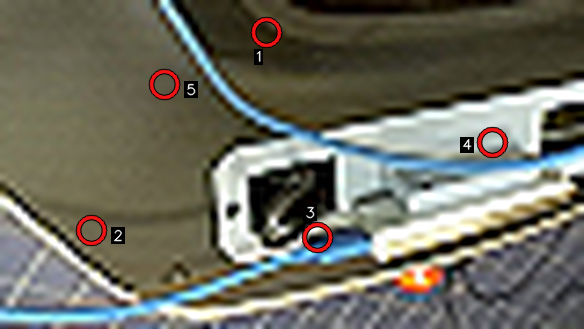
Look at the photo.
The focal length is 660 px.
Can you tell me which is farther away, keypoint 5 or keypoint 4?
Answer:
keypoint 4
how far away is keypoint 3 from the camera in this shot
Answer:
about 29.0 centimetres
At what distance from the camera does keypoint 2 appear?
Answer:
about 26.5 centimetres
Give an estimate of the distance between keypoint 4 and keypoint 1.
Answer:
about 13.2 centimetres
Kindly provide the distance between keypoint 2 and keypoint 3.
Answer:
about 9.0 centimetres
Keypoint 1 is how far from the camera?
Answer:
about 25.2 centimetres
